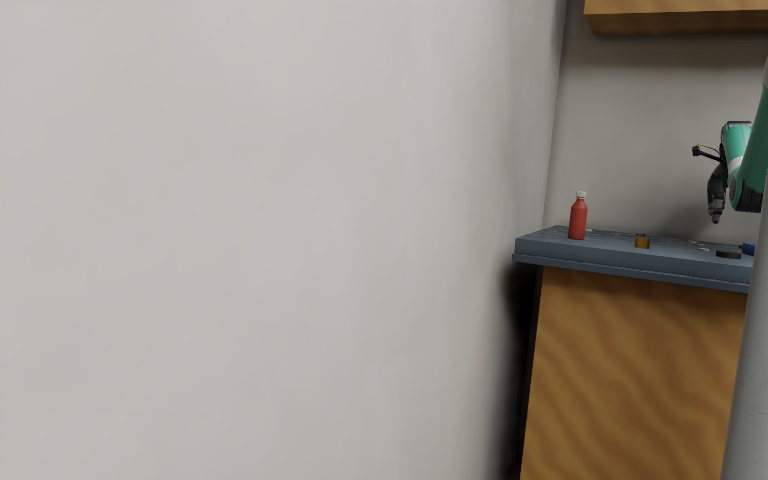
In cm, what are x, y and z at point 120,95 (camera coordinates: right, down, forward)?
(-20.7, -11.4, 48.4)

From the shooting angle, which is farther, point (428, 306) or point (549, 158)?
point (549, 158)

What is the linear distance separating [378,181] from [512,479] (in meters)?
1.62

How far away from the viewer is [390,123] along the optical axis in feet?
3.09

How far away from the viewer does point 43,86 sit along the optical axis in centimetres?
42.5

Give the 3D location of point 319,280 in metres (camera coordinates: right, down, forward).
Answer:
(-0.084, 0.053, 0.803)

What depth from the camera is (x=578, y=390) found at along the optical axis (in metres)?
1.62

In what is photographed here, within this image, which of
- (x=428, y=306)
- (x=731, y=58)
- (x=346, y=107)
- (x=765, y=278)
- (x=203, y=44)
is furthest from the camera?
(x=731, y=58)

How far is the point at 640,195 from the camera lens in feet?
6.71

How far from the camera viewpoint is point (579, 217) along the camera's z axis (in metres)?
1.66

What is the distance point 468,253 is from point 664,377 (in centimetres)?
60.6

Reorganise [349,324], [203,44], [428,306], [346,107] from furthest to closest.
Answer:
[428,306], [349,324], [346,107], [203,44]

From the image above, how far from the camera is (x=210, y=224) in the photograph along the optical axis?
59.8 cm

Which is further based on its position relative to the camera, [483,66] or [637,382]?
[637,382]

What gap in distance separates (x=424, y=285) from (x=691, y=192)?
1.25 m

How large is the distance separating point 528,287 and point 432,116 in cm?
115.7

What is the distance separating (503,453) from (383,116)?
152.1cm

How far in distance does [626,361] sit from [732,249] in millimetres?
520

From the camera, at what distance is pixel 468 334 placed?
149.0 centimetres

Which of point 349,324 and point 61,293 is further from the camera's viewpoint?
point 349,324

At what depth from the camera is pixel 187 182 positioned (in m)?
0.56

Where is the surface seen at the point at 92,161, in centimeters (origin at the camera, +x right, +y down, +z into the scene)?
(-22.2, -6.0, 46.8)

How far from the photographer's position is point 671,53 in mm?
1976
